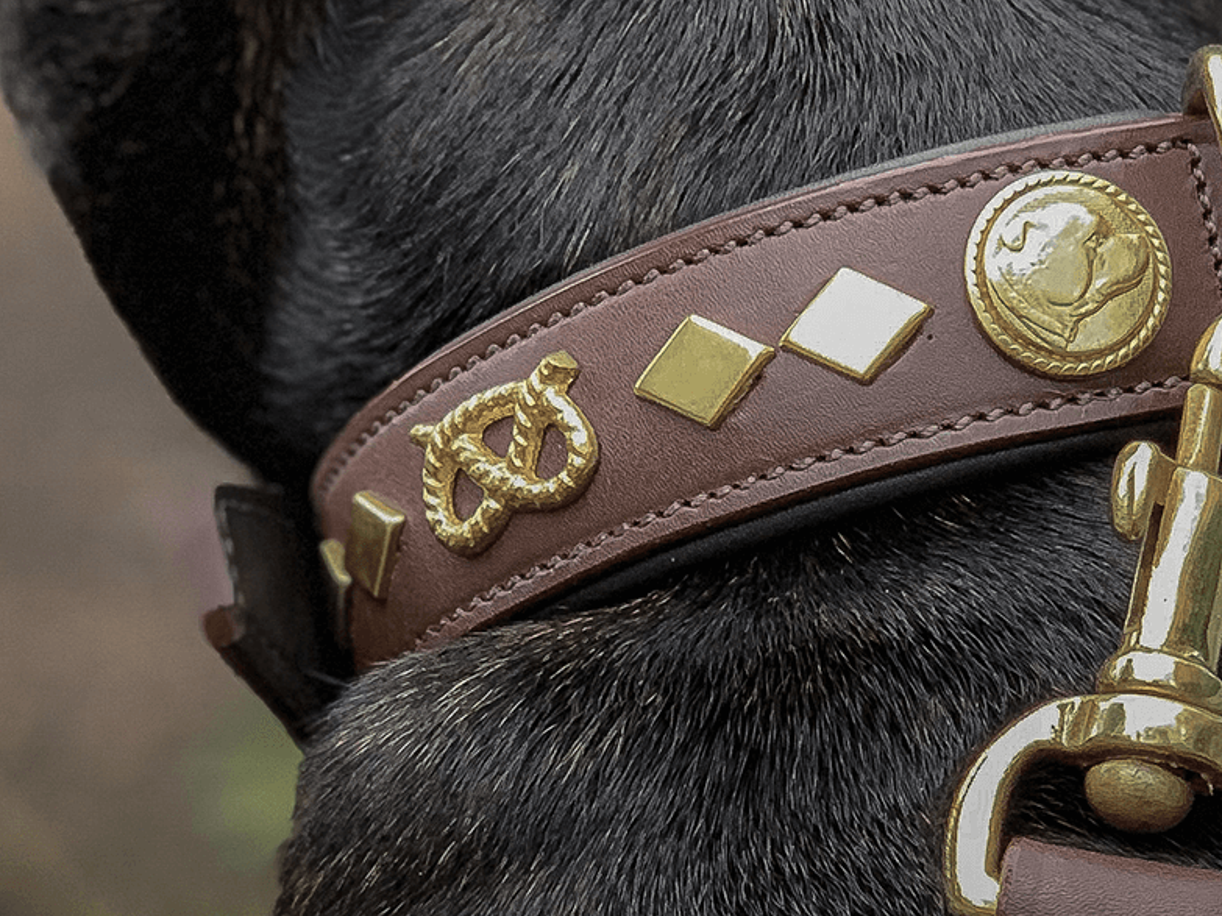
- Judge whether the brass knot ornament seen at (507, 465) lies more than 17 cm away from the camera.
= yes
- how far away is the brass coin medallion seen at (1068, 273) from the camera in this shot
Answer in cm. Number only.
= 37.1
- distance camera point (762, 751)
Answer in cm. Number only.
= 37.3
